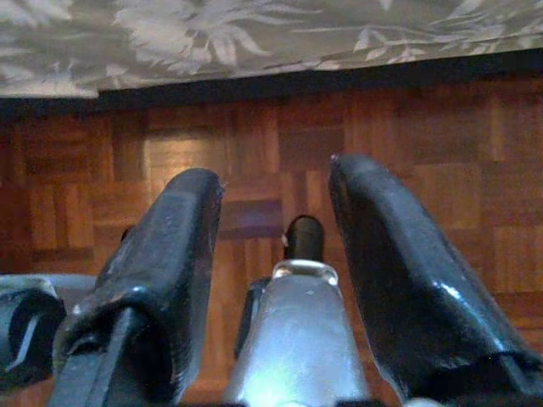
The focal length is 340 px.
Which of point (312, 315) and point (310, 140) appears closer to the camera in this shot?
point (312, 315)

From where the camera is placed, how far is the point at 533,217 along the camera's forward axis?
663 millimetres

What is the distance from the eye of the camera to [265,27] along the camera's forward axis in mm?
381

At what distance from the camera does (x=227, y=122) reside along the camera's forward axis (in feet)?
2.24

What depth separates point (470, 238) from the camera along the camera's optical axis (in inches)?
26.47

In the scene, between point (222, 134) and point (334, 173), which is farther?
point (222, 134)

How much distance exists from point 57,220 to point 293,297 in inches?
26.03

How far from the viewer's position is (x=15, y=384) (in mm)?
275

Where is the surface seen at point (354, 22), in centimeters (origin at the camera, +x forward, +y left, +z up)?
(38.0, -9.5, 19.8)

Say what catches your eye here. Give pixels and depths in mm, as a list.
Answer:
- parquet floor (254,118): 680 mm

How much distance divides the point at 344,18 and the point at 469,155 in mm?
438

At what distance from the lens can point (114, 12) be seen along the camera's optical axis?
34.0 cm

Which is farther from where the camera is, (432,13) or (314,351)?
(432,13)

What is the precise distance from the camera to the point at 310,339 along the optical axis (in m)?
0.19

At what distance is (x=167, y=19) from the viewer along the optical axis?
356mm

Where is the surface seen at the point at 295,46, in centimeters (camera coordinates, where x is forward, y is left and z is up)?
(41.6, -3.3, 18.8)

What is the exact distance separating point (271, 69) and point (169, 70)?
0.14 meters

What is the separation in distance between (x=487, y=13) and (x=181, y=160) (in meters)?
0.54
